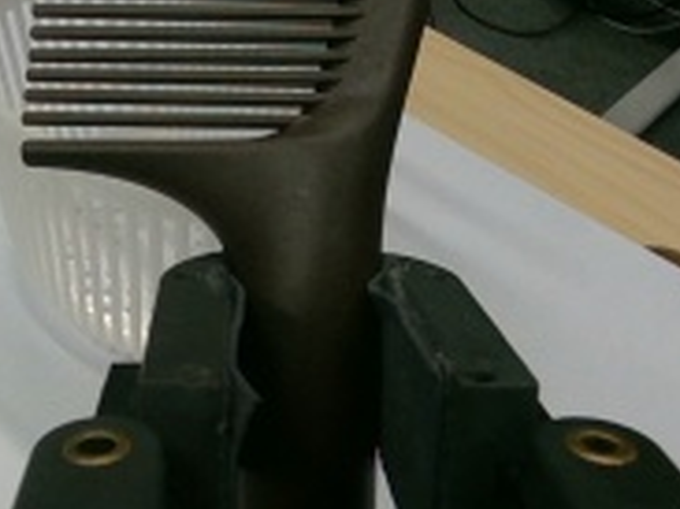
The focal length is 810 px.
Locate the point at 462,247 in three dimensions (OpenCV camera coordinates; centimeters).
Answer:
(4.8, -0.3, 33.3)

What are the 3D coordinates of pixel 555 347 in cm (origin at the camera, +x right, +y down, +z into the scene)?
(7.7, 3.4, 30.7)

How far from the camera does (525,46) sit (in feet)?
5.272

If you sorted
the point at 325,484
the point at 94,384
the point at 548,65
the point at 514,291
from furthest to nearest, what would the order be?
the point at 548,65
the point at 514,291
the point at 94,384
the point at 325,484

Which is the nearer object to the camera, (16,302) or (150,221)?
(150,221)

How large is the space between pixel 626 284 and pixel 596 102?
4.158 ft

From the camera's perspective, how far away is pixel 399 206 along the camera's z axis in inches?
13.52

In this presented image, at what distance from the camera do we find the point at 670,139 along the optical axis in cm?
147.1

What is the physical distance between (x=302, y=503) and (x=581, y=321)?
0.249 m

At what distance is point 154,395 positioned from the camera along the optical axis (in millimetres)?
69

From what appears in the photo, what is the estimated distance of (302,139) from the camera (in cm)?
7.9

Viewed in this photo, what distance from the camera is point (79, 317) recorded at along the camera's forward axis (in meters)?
0.266

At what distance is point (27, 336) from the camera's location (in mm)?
273

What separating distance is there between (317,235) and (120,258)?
15.8cm

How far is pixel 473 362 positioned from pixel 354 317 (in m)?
0.016

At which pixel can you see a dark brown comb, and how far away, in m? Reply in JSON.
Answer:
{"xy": [269, 53], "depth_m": 0.080}

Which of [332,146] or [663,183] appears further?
[663,183]

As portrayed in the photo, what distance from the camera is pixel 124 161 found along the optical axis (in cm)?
8.1
